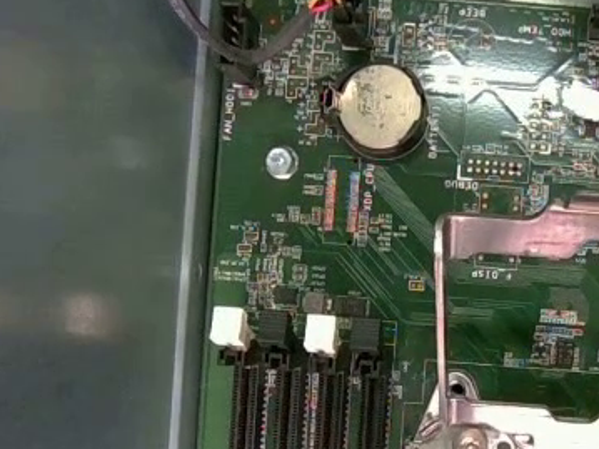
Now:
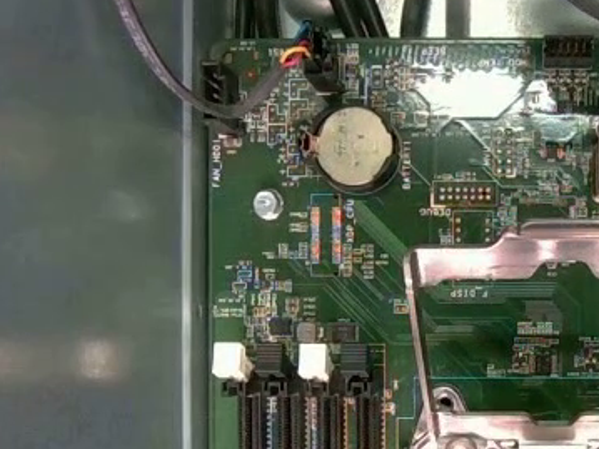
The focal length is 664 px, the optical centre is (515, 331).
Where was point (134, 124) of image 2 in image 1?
[144, 59]
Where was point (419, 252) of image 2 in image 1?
[453, 220]
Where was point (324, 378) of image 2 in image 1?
[331, 353]
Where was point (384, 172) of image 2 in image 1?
[410, 138]
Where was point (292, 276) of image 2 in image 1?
[303, 242]
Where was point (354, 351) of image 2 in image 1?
[365, 326]
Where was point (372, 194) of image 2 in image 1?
[396, 160]
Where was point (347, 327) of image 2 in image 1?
[358, 301]
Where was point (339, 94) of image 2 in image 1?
[367, 50]
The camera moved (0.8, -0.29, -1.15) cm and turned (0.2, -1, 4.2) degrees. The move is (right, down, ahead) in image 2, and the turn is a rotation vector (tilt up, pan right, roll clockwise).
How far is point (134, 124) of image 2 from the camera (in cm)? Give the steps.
In image 1: (144, 59)
Lens distortion: too large to triangulate
Depth by eye ≈ 14.3 cm
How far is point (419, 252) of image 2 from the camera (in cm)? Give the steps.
In image 1: (453, 220)
Lens distortion: small
Without the rotation = (453, 220) rotated by (-0.2, 1, -4.2) degrees = (457, 227)
Shift in x = 457 − 419 = 38 px
Pixels from centre = 457 − 515 = -58 px
Depth = (focal length × move right − pixels from centre × move ahead) ÷ shift = (664 × 0.8 − (-58) × (-1.15)) ÷ 38 = (531.2 − 66.7) ÷ 38 = 464.5 ÷ 38 = 12.2 cm
